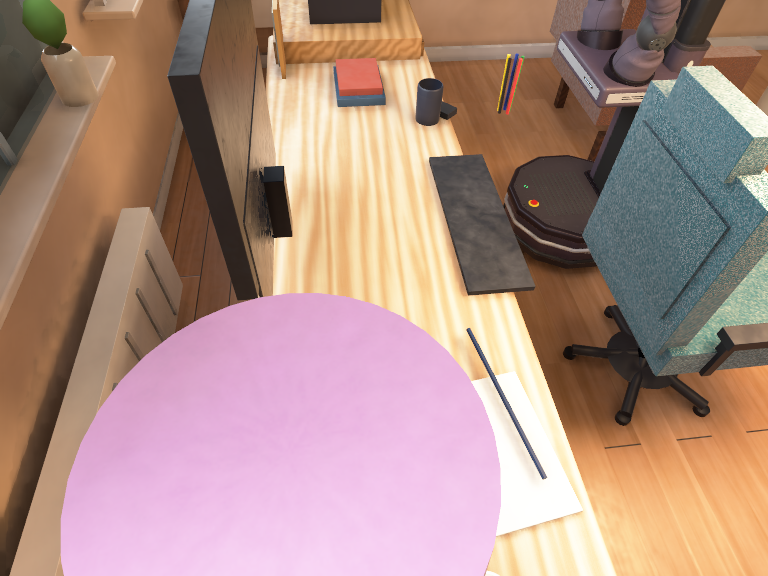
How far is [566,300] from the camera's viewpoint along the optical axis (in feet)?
7.617

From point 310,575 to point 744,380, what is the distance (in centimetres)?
229.0

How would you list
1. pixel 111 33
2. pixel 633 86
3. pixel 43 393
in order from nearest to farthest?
pixel 43 393 < pixel 633 86 < pixel 111 33

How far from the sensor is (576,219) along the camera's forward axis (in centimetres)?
229.3

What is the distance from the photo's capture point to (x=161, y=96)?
2.774 meters

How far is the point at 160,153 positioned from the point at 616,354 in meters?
2.391

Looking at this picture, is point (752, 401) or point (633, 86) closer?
point (633, 86)

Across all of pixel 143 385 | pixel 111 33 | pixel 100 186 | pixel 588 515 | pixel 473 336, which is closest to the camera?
pixel 143 385

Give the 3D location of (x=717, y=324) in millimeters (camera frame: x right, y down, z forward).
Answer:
(982, 108, 1514)

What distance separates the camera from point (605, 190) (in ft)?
5.509

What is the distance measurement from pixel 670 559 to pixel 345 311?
170.7 cm

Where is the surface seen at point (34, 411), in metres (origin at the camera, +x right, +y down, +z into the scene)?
(-0.963, 0.340, 1.416)

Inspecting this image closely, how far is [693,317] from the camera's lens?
1.348 meters

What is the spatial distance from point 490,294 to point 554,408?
13.32 inches

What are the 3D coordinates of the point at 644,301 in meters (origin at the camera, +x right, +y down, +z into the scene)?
(0.768, 0.040, 1.515)

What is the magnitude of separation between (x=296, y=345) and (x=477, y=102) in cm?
324.9

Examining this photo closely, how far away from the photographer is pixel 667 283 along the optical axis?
1388 millimetres

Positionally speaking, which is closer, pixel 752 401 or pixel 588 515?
pixel 588 515

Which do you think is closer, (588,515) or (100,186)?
(588,515)

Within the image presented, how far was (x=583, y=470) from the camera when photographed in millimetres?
1823

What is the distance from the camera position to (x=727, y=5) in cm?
371.7

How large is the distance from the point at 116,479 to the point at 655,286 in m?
1.431

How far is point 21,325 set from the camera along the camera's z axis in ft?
4.552
